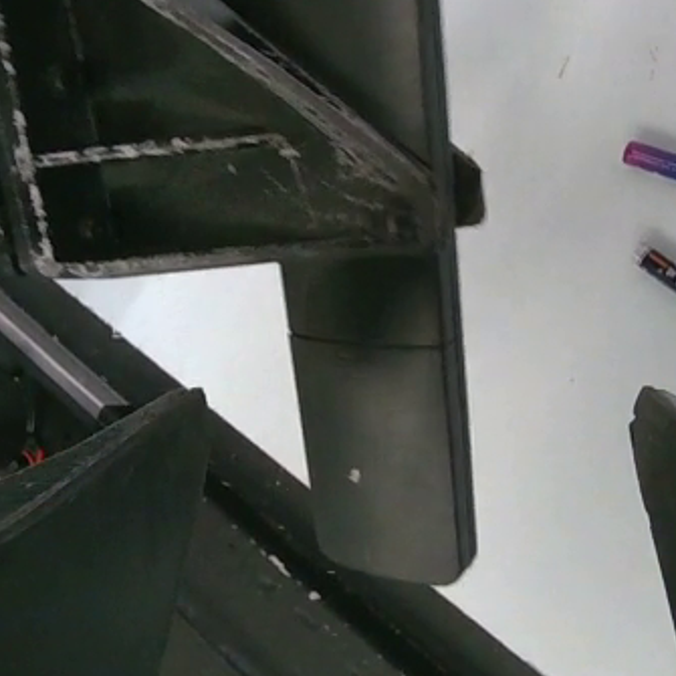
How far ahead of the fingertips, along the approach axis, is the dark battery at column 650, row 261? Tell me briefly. 14.0 cm forward.
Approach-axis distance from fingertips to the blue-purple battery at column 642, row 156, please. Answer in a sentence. I'd say 17.6 cm.
